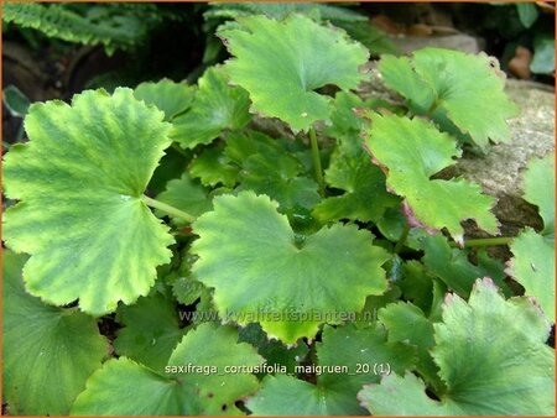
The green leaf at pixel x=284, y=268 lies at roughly 0.29 m from the camera.
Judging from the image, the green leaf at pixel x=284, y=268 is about 0.06 m long.
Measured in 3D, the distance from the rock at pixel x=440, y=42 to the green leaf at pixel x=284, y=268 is 0.24 m.
